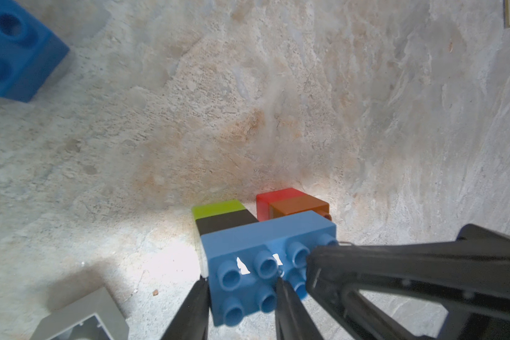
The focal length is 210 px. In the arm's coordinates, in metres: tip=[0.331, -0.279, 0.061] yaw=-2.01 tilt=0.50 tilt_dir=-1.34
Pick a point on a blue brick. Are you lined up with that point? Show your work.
Blue brick: pixel (8, 52)
Spot straight below the gripper: (244, 288)
Error right in the picture ≈ -0.080 m
Error up in the picture ≈ 0.094 m
Picture right, in the arm's axes = (cos(yaw), sin(yaw)) = (cos(-2.01), sin(-2.01)) = (-0.425, -0.905)
Picture up, in the arm's axes = (-sin(yaw), cos(yaw)) = (0.905, -0.425)
Move = error right * picture right + error up * picture up = -0.080 * (-0.425, -0.905) + 0.094 * (0.905, -0.425) = (0.119, 0.032) m
Goal = tip + move = (0.331, -0.279) + (0.119, 0.032) = (0.450, -0.247) m
Distance to move = sqrt(0.119^2 + 0.032^2) = 0.123 m
Lined up (within 0.02 m)? 0.123 >= 0.02, so no
